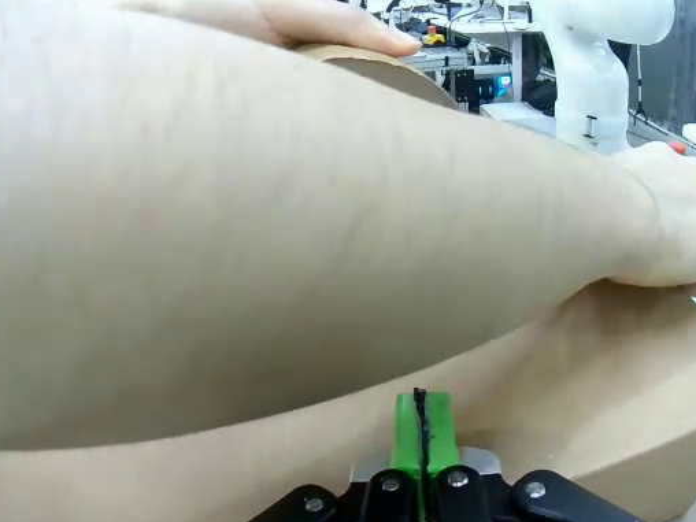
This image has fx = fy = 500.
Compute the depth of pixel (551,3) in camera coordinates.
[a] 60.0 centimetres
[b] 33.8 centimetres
a
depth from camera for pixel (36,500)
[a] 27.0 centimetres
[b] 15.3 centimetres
b
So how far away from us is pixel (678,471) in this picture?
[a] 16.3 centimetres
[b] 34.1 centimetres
a
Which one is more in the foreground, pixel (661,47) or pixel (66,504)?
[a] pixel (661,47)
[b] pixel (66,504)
b
